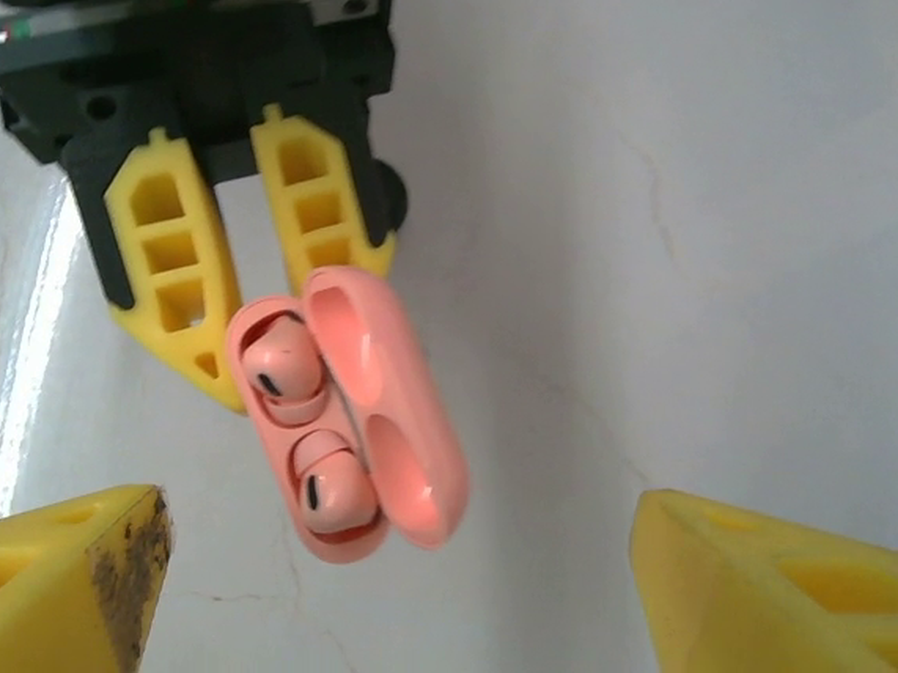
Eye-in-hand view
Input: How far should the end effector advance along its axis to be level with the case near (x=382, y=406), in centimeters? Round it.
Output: Still 3 cm.
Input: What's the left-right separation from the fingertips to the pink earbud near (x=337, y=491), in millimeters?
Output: 13 mm to the left, roughly.
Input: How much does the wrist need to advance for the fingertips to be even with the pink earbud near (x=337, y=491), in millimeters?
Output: Looks like 25 mm.
